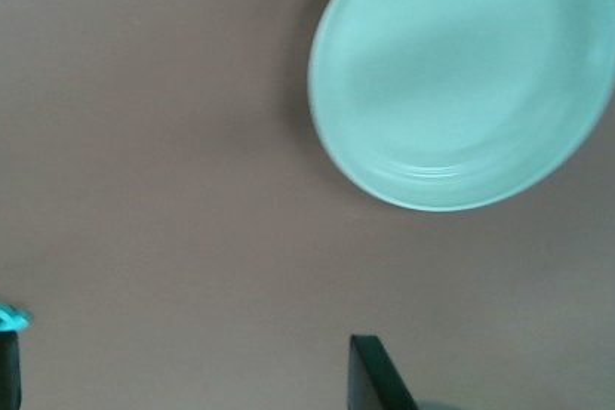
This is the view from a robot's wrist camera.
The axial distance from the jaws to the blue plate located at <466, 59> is 224mm.
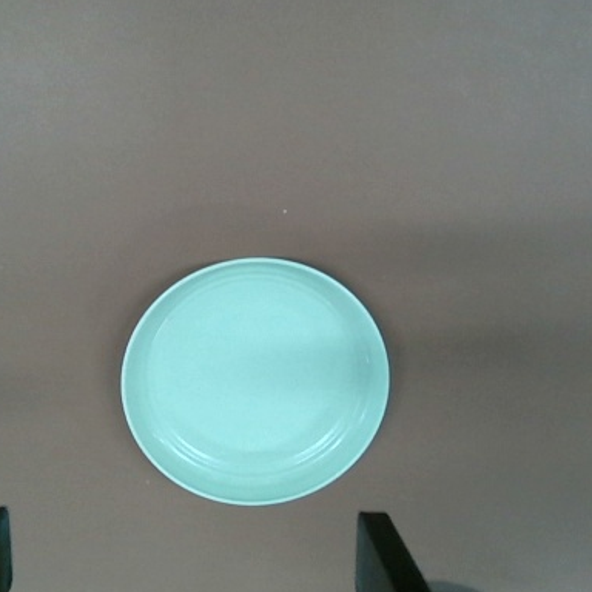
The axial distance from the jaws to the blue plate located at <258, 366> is 295mm.
